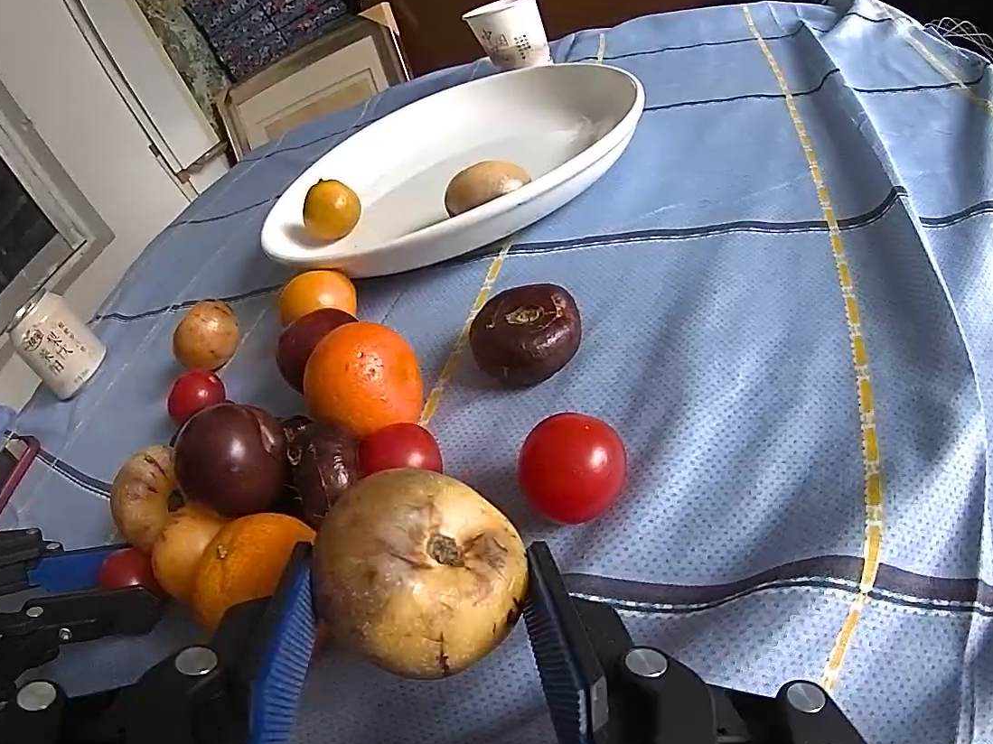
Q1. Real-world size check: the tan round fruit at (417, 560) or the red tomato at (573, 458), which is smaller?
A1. the red tomato

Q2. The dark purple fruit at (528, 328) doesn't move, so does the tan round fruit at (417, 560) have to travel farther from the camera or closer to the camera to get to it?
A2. farther

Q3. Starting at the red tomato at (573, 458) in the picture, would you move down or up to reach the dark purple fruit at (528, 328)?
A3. up

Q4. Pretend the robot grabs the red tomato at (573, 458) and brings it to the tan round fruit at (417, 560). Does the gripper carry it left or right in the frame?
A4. left

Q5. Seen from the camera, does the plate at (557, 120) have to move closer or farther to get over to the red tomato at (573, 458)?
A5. closer

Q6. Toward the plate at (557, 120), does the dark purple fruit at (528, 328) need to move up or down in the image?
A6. up

